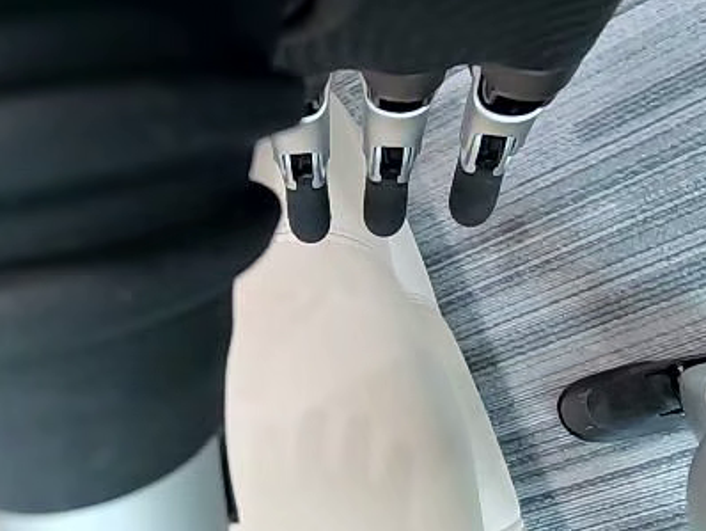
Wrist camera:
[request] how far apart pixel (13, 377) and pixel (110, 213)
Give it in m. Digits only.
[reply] 0.019
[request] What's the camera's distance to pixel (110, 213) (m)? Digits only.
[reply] 0.050
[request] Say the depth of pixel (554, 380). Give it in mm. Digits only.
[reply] 557
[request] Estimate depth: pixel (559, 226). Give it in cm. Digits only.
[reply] 58.2
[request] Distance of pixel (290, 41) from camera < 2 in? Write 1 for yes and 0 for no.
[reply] 0
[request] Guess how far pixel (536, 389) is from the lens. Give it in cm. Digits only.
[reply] 56.2
